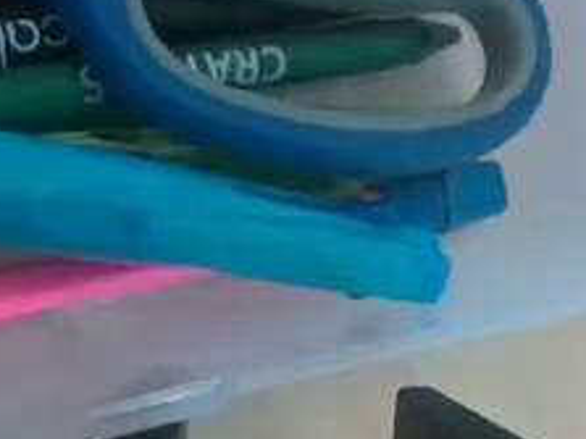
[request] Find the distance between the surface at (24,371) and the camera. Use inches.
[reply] I'd say 5 inches.
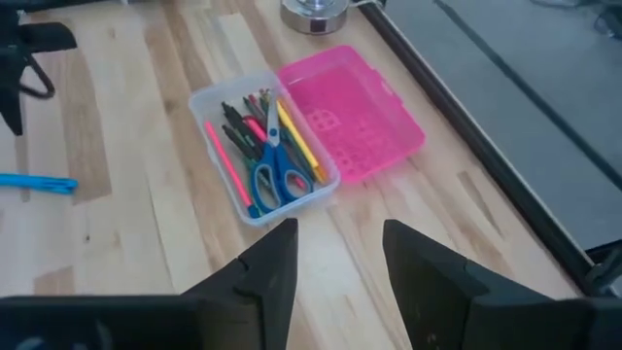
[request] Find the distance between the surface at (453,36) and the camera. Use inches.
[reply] I'd say 77 inches.
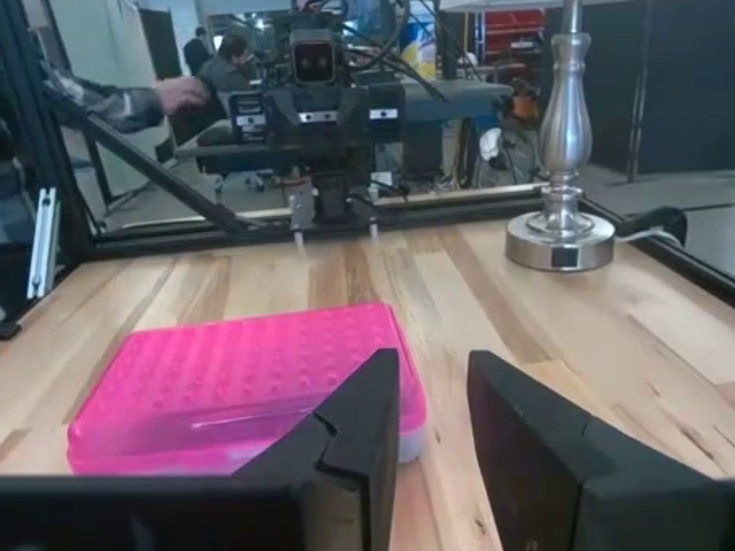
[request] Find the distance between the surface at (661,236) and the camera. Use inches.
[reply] I'd say 24 inches.
